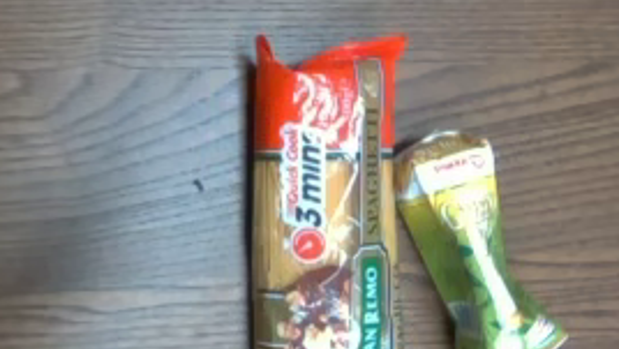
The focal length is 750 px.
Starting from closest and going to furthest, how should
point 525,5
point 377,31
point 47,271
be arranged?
point 47,271, point 377,31, point 525,5

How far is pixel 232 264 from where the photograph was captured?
0.44 meters

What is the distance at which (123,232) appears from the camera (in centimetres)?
41.6

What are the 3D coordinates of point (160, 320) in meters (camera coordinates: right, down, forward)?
(-0.085, 0.082, 0.421)

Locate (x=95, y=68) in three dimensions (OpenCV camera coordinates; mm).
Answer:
(-122, -61, 415)

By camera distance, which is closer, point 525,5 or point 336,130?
point 336,130

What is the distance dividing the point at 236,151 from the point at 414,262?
0.13 m

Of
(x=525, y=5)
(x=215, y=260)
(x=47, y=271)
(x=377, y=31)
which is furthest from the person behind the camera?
(x=525, y=5)

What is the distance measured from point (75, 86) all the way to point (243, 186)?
0.370 feet

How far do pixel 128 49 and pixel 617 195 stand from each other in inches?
12.90

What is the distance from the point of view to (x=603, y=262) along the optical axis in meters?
0.52

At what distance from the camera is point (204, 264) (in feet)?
1.41

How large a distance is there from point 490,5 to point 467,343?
210mm

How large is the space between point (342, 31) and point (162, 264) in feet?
0.58

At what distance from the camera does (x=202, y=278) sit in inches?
16.93

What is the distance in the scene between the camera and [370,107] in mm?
423

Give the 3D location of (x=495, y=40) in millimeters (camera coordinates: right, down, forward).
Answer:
(115, -86, 497)

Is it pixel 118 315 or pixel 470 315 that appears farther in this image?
pixel 470 315

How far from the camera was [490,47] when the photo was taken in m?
0.50

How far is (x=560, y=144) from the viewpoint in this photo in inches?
20.02

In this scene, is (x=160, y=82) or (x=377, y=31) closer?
(x=160, y=82)

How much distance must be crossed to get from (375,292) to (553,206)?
5.93 inches

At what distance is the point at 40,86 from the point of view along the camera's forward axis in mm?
404
